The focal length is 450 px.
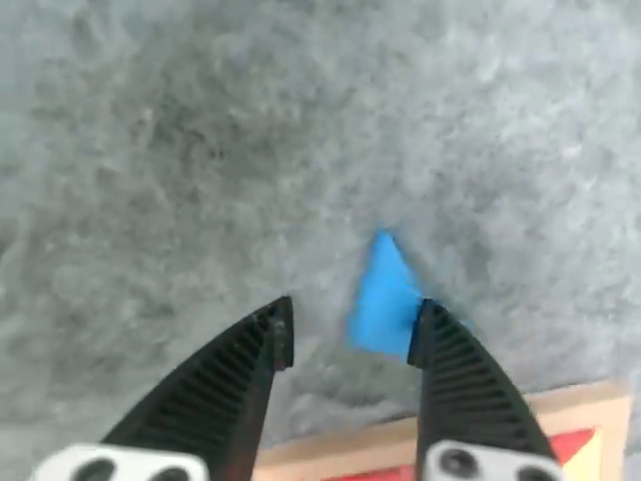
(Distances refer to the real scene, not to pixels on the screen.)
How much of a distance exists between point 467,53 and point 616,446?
134mm

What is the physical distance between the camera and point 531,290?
0.135m

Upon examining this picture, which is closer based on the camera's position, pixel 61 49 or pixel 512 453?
pixel 512 453

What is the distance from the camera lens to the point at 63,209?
11.1 cm

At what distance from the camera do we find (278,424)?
139 mm

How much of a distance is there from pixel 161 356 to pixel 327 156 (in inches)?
2.84

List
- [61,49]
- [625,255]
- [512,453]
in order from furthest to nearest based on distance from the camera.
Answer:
[625,255], [61,49], [512,453]

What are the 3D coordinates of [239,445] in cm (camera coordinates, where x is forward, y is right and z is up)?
(8.4, -1.7, -3.8)

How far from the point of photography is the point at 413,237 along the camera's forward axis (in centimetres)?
12.5

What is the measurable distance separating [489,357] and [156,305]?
0.086m

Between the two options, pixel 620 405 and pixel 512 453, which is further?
pixel 620 405

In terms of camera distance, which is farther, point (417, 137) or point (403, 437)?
point (403, 437)

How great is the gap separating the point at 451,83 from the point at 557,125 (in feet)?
0.103

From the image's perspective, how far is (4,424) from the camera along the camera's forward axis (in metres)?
0.128

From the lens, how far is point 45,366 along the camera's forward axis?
0.124m

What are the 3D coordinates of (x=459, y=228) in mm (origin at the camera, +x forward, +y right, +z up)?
(125, 36, 3)

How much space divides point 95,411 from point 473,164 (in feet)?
0.415

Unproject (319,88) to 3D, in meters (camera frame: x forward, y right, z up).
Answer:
(0.109, -0.003, 0.037)

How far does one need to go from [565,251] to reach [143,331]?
0.400 ft

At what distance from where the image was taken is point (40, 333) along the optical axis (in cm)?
12.0

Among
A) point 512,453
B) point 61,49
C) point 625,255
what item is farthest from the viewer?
point 625,255

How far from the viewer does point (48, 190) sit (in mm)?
109

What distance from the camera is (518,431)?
83 millimetres
